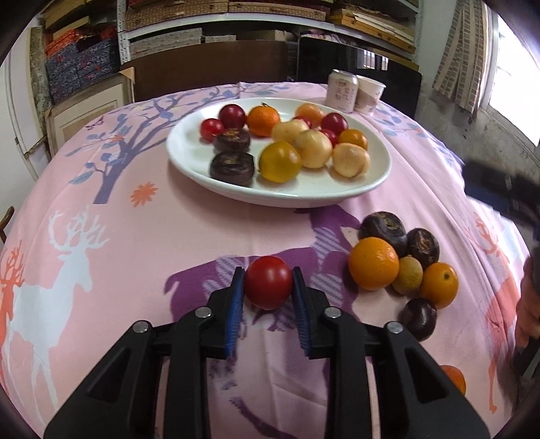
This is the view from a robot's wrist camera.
Q1. If a flashlight at the red tomato at x=269, y=278 were aimed straight at the paper cup, which way across the photo would its beam point, right or left?
(A) right (B) left
A1. (A) right

Q2. If the paper cup is dragged toward the red tomato at x=269, y=278, which side of the paper cup trails, left or right?
(A) left (B) right
A2. (B) right

Q3. If you cropped rows off the top of the photo one at a time, which of the red tomato at x=269, y=278 or the paper cup would disappear first?
(A) the red tomato (B) the paper cup
A3. (B) the paper cup

Q4. If the paper cup were perfectly sharp in this shot, would any blur on the red tomato at x=269, y=278 come from it being in front of the focus or behind the focus?
(A) behind the focus (B) in front of the focus
A4. (B) in front of the focus

Q5. In image coordinates where y increases downward, which object has the bigger y value: the red tomato at x=269, y=278 or the paper cup?
(A) the paper cup (B) the red tomato
A5. (B) the red tomato

Q6. Does `assert z(the red tomato at x=269, y=278) <= z(the paper cup)` pass, with z the distance along the camera's optical axis?
(A) yes (B) no
A6. (A) yes

